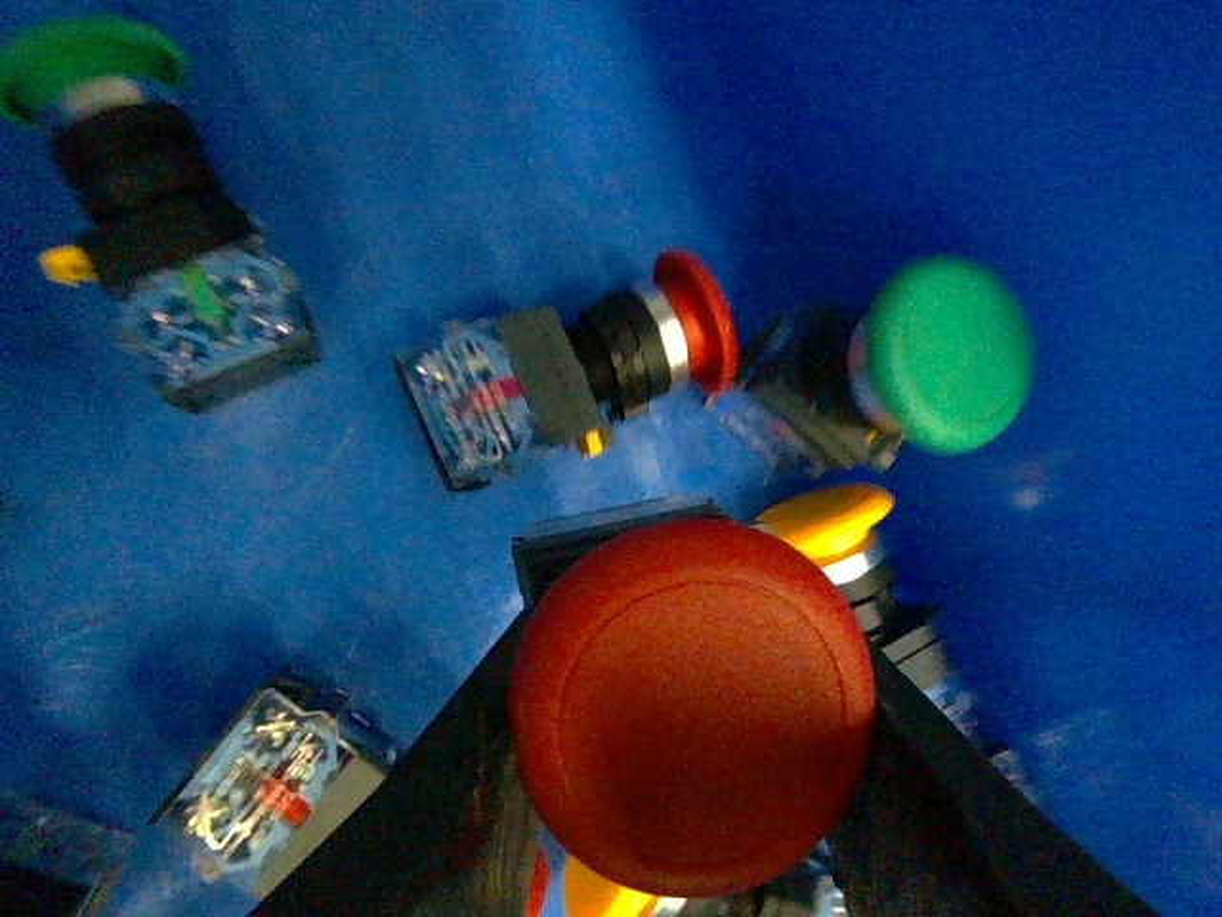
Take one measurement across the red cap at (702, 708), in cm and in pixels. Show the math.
Actual size ≈ 3.8 cm
Edge pixels: (510, 708), (873, 708)
Apparent size = 873 - 510 = 363 px
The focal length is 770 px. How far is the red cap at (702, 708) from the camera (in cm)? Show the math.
Distance = focal length * actual size / apparent size = 770 * 3.8 / 363 = 8.1 cm
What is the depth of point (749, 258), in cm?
20.9
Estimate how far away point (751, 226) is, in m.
0.21
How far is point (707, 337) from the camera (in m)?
0.18
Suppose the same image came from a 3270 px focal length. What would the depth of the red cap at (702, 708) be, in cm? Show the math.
Distance = focal length * actual size / apparent size = 3270 * 3.8 / 363 = 34.2 cm
